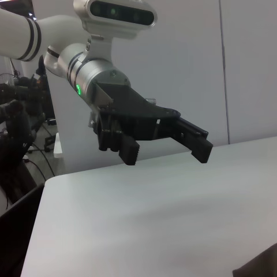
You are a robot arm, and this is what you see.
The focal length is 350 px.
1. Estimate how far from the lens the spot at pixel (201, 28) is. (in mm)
It's about 779 mm away.
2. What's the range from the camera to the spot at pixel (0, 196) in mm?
I'd say 1952 mm.
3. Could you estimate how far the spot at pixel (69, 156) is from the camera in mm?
826 mm.
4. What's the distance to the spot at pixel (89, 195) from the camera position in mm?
Maybe 651 mm.
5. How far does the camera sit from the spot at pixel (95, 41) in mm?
The camera is 430 mm from the spot at pixel (95, 41).
